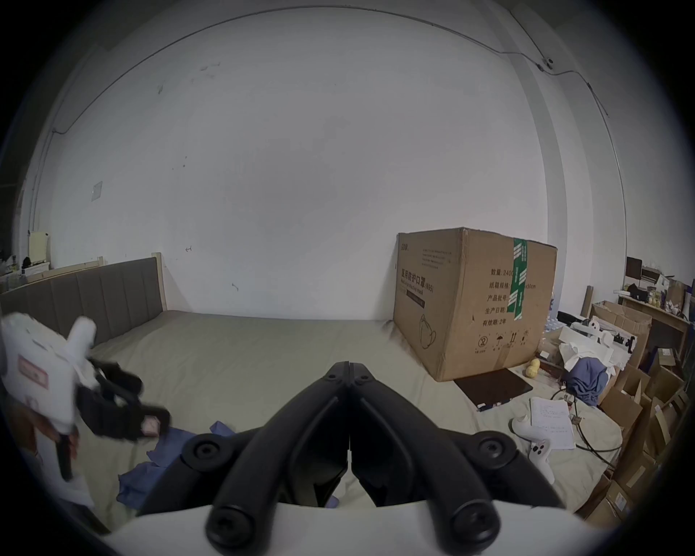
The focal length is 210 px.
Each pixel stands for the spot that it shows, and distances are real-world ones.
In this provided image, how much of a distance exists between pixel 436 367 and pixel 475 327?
0.18 metres

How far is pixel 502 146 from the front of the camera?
102.7 centimetres

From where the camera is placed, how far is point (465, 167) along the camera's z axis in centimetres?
105.0

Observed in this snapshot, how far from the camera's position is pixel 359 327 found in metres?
1.05

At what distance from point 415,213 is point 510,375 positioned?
93.6cm

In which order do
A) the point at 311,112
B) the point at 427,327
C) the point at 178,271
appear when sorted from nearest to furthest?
the point at 427,327 < the point at 311,112 < the point at 178,271

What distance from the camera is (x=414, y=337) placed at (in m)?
0.83

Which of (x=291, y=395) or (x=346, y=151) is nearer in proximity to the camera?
(x=291, y=395)

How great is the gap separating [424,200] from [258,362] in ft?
3.76

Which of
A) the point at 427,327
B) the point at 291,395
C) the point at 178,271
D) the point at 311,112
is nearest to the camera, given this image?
the point at 291,395

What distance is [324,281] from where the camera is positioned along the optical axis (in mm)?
1121

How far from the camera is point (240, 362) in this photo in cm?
63.9

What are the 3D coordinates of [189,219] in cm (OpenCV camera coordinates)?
(-96.3, -35.9, 98.4)

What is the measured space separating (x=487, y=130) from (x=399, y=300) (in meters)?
1.39

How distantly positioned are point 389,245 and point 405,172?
17.16 inches

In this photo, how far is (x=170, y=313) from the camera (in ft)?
3.16

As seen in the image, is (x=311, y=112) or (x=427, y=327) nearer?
(x=427, y=327)

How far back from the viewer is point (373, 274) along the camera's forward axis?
44.82 inches

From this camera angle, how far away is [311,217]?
3.472 ft

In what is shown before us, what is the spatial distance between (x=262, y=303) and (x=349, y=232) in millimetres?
631

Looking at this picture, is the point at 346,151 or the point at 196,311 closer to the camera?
the point at 346,151

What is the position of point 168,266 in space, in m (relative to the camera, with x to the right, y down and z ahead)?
(-1.166, -0.075, 1.015)

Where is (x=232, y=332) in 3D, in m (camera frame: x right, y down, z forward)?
(-0.549, 0.258, 0.867)
